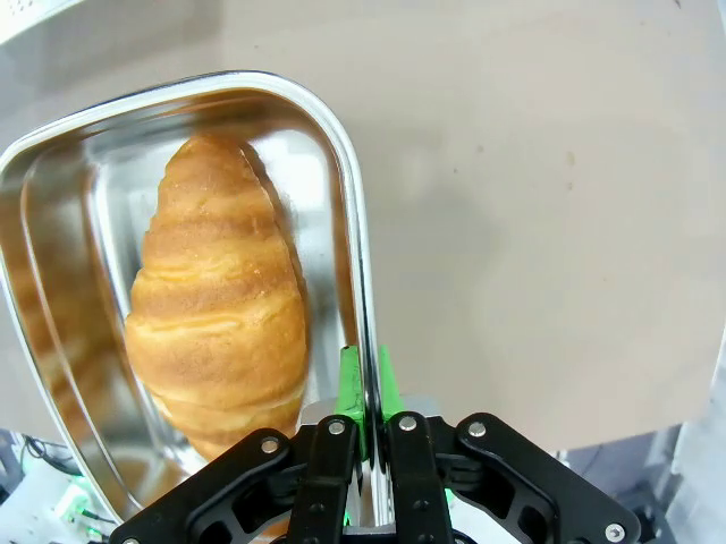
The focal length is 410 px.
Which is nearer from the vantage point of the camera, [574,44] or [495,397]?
[574,44]

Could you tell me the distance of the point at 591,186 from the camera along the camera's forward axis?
30.2 cm

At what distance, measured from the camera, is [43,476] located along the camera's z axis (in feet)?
1.73

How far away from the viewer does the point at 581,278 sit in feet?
1.06

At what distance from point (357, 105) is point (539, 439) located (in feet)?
1.16

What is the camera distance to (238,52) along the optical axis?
281 mm

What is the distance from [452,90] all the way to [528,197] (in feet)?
0.34

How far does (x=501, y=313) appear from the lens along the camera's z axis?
13.08 inches

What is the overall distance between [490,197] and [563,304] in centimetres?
11.5

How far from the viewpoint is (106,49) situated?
10.89 inches

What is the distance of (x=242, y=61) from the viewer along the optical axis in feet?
0.93

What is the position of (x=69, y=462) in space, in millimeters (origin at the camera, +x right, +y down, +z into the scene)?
(-534, 333, 555)

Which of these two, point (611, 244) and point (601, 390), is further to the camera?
point (601, 390)

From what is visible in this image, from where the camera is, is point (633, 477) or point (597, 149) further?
point (633, 477)

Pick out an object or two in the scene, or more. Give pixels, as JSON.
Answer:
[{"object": "loaded tub", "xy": [353, 204]}]

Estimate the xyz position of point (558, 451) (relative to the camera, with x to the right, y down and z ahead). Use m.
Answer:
(0.204, 0.180, 0.372)

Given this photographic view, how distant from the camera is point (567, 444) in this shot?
0.37 m

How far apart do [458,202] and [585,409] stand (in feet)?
0.81
